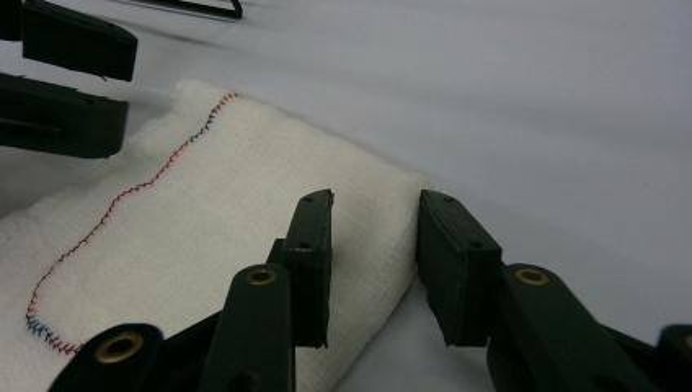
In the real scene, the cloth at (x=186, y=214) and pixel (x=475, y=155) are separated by 103 mm, point to point.
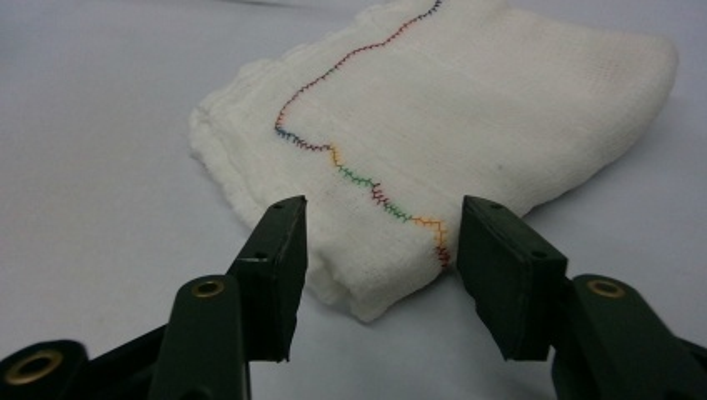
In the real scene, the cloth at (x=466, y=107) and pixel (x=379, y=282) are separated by 63 mm, point to point.
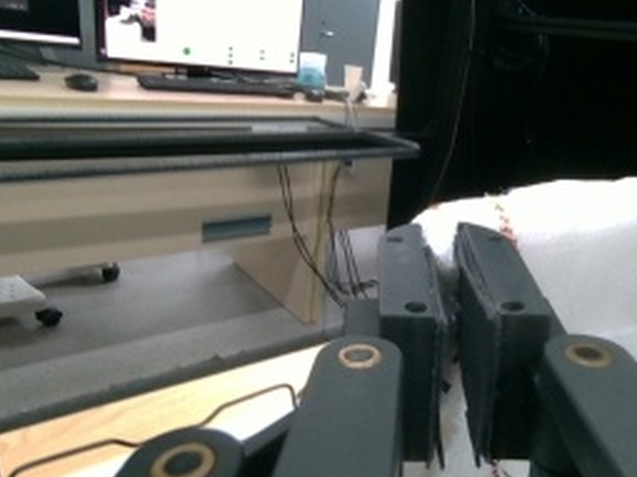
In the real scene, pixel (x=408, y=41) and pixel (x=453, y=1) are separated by 149 mm, point to point.
